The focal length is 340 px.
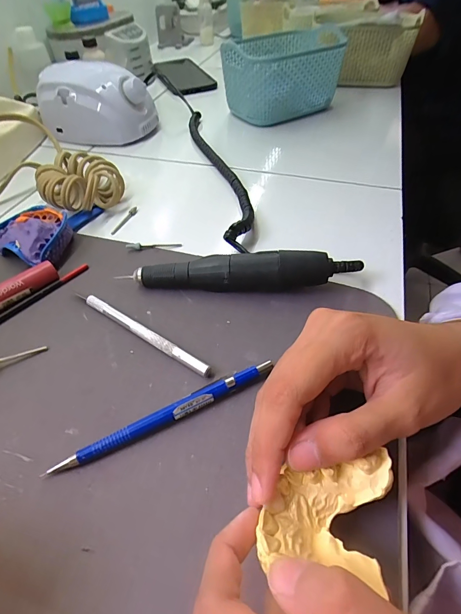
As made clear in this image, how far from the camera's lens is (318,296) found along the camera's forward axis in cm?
25.8

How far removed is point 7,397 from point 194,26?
0.969 meters

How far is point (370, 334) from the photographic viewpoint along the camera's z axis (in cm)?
15.1

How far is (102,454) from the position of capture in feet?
0.607

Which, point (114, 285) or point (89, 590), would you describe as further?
point (114, 285)

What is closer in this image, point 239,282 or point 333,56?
point 239,282

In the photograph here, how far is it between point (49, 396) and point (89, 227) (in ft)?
0.639

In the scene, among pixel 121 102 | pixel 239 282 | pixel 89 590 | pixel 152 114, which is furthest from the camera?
pixel 152 114

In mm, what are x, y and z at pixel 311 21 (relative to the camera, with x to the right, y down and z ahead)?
(138, -490, 576)

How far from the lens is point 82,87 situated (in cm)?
42.4

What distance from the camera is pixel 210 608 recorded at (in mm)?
111

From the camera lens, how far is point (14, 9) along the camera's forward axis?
490mm

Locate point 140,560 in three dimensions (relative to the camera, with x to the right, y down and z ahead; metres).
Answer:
(-0.042, 0.118, 0.156)

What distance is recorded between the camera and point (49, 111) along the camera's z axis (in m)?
0.444

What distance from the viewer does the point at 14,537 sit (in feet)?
0.534

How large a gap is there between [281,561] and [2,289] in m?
0.256

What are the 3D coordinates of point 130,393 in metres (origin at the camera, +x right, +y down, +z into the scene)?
(-0.063, 0.055, 0.213)

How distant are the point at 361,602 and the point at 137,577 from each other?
10.4cm

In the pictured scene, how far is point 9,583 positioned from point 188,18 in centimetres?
106.4

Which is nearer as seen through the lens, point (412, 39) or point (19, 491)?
point (19, 491)

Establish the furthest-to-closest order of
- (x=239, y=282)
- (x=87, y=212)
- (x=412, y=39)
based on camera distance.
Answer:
(x=412, y=39) > (x=87, y=212) > (x=239, y=282)

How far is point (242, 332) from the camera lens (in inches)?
9.42

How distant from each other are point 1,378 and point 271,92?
448 millimetres
